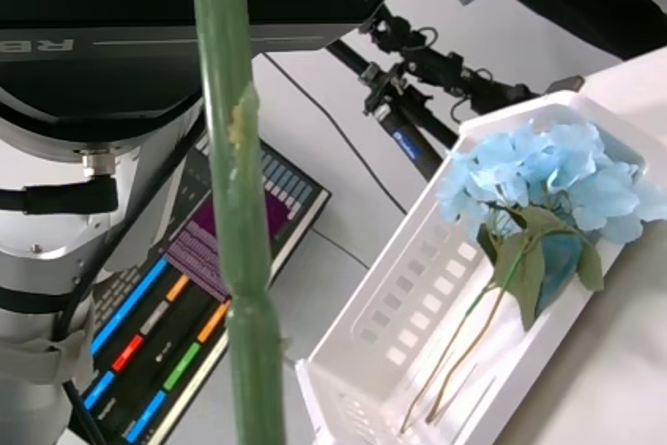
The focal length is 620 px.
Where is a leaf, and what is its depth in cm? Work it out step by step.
Position in the image: (588, 269)
Endpoints: (590, 243), (590, 289)
Size in the image = 289 - 243 = 46 px
Actual size: about 3.5 cm
Distance = focal length * actual size / size in the image = 620 * 3.5 / 46 = 47.2 cm
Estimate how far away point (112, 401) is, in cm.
178.1
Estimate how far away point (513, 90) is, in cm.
103.3
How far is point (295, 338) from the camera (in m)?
2.298
